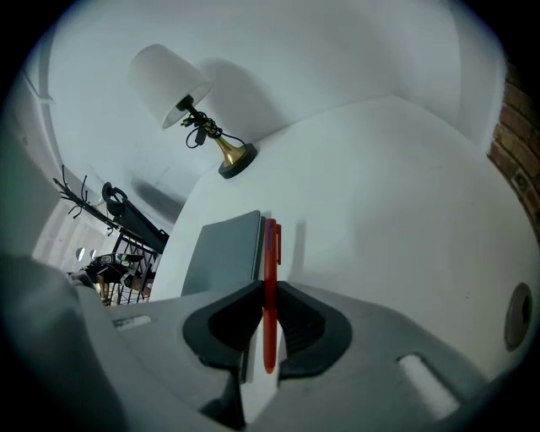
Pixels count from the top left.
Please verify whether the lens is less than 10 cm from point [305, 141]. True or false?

false

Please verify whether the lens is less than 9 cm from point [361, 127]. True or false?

false

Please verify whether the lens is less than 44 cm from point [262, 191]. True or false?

true

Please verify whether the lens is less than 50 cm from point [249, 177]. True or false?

true

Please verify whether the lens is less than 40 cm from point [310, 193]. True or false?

true

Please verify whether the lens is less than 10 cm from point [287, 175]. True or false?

false

